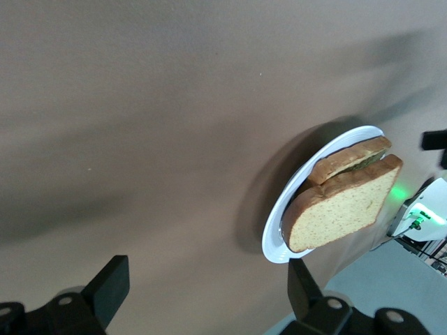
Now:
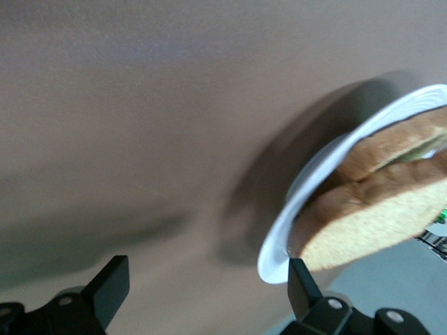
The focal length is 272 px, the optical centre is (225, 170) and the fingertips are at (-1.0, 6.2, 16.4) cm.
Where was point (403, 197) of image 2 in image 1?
[348, 193]
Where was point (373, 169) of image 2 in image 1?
[328, 177]
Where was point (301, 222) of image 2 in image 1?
[288, 211]
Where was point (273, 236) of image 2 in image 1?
[271, 223]
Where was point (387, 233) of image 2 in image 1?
[347, 220]
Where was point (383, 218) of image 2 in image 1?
[339, 208]
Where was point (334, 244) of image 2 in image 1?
[311, 227]
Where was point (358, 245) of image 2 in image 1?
[329, 229]
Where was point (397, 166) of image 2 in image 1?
[342, 174]
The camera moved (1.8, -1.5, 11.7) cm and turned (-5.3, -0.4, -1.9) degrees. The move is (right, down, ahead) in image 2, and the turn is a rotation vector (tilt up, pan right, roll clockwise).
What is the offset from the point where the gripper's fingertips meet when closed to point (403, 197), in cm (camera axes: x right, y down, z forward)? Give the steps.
Match in image 1: (348, 193)
Lens distortion: small
Corrected for the turn = (348, 193) rotated by (5.3, 0.4, 1.9) degrees = (349, 172)
Shift in x = 349 - 403 = -54 px
Pixels from centre = 349 - 225 = 124 px
Depth = (focal length × move right - pixels from centre × move ahead) / shift = (272 × 1.8 - 124 × 11.7) / (-54) = (489.6 - 1450.8) / (-54) = -961.2 / (-54) = 17.8 cm
Right of the camera ≈ 11.8 cm
Down from the camera ≈ 1.8 cm
From the fingertips = (right, down, depth) - fingertips = (11.8, 1.8, 17.8) - (-1.0, 6.2, 16.4) = (12.8, -4.4, 1.4) cm
Between the fingers? no
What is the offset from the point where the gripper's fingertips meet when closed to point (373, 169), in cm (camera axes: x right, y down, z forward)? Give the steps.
Match in image 1: (328, 177)
Lens distortion: small
Corrected for the turn = (328, 177) rotated by (5.3, 0.4, 1.9) degrees = (330, 155)
Shift in x = 330 - 373 = -43 px
Pixels from centre = 330 - 225 = 105 px
Depth = (focal length × move right - pixels from centre × move ahead) / shift = (272 × 1.8 - 105 × 11.7) / (-43) = (489.6 - 1228.5) / (-43) = -738.9 / (-43) = 17.2 cm
Right of the camera = (x - centre x) × depth / focal length = (373 - 225) × 17.2 / 272 = 9.4 cm
Down from the camera = (y - centre y) × depth / focal length = (169 - 170) × 17.2 / 272 = -0.1 cm
From the fingertips = (right, down, depth) - fingertips = (9.4, -0.1, 17.2) - (-1.0, 6.2, 16.4) = (10.4, -6.3, 0.8) cm
Between the fingers? no
